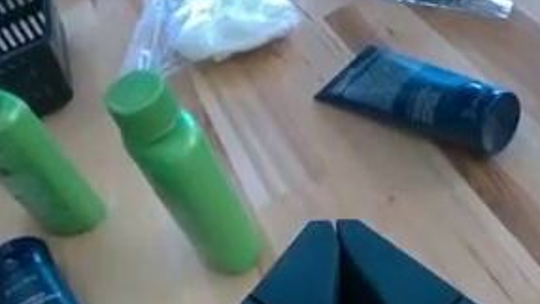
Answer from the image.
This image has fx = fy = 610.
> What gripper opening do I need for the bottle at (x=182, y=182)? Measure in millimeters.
About 25 mm.
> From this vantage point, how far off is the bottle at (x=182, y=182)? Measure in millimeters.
About 221 mm from the camera.
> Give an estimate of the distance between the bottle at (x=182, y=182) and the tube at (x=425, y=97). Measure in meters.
It comes to 0.119 m.
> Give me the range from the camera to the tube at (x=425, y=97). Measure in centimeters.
It's 27.6 cm away.
